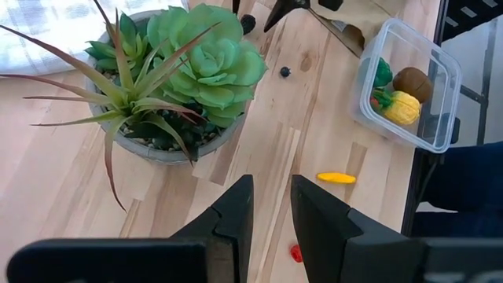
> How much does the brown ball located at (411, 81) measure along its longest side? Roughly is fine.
7cm
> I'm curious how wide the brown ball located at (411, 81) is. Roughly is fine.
4cm
